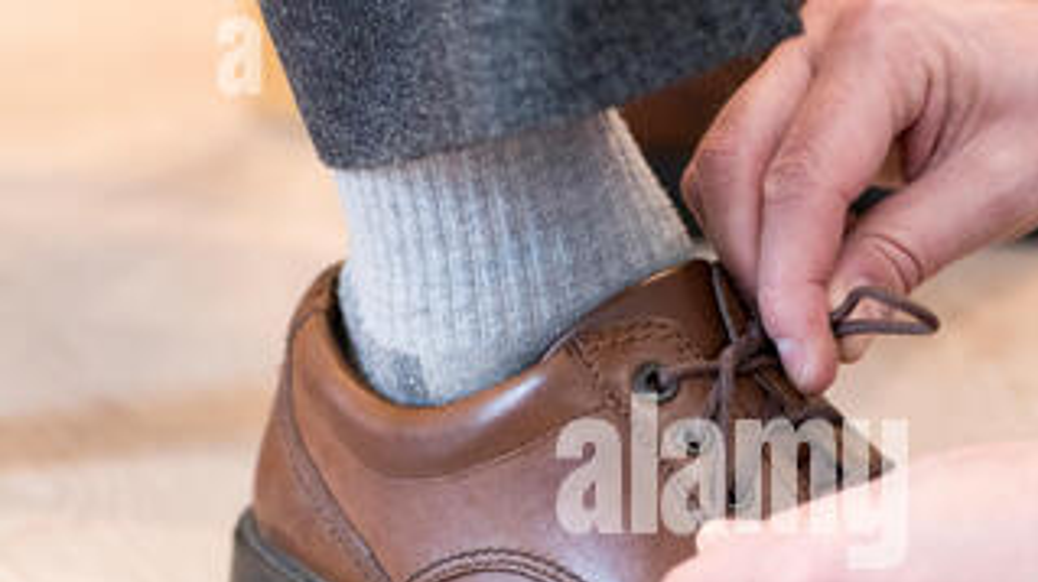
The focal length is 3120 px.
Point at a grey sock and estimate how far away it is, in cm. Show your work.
Position in the image: (496, 251)
Opposite edges: (346, 326), (652, 177)
Span in the image = sqrt((652 - 346)**2 + (326 - 177)**2) = 340 px
Real span ~ 9.5 cm
Distance = focal length * real span / span in the image = 3120 * 9.5 / 340 = 87.2 cm
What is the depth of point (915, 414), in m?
1.144
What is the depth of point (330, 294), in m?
0.921
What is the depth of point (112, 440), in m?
1.113
